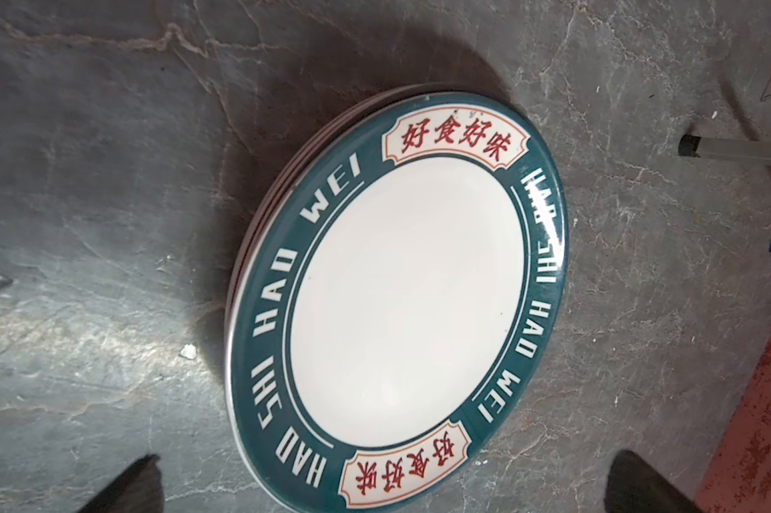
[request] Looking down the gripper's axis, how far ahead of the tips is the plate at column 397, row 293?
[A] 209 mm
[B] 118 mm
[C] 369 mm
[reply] B
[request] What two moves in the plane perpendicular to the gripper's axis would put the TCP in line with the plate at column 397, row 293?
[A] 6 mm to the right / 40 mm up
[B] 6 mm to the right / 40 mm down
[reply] B
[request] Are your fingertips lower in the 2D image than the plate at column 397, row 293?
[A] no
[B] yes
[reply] B
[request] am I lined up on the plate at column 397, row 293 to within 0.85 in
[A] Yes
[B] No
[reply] B
